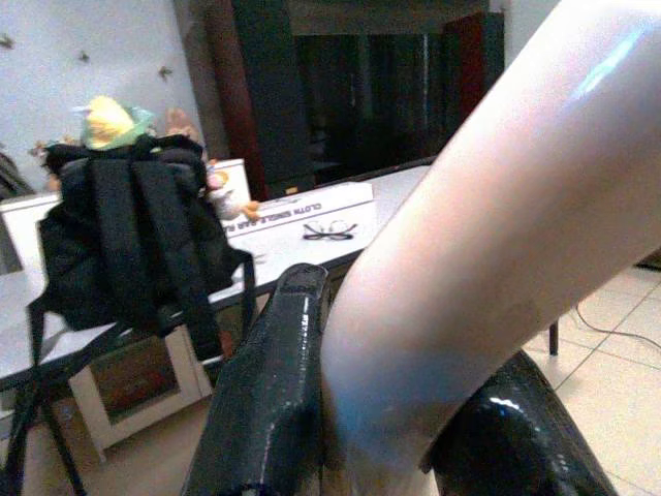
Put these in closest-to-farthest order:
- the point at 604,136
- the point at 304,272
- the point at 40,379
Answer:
the point at 604,136 → the point at 304,272 → the point at 40,379

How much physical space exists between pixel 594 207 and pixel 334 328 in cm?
4.1

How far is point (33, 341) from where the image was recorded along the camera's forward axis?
586 mm

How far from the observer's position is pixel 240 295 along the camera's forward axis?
711 mm

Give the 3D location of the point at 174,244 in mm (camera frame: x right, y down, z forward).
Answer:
(-212, 3, 572)

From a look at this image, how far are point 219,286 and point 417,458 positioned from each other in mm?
663

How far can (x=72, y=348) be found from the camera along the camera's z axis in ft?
1.998

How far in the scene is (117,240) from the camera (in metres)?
0.547

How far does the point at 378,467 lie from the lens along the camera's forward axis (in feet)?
0.210

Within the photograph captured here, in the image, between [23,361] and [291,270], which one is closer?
[291,270]

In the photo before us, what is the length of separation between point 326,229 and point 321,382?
3.310 ft

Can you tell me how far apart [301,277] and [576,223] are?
48 mm

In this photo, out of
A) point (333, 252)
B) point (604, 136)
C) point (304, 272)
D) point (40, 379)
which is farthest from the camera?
point (333, 252)

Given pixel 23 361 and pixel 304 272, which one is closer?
pixel 304 272

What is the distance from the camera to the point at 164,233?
0.563 m

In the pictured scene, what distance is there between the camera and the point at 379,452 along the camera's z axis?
63 millimetres

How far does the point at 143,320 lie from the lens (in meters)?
0.577

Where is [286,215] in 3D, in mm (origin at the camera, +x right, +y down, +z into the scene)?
(-116, -72, 1141)

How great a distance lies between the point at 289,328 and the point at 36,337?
0.674m

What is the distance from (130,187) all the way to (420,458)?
577 millimetres

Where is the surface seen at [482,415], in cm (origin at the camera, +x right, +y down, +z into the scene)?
(2.1, 2.4, 5.8)

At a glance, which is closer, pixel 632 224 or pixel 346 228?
pixel 632 224

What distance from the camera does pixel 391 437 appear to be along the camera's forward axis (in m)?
0.061
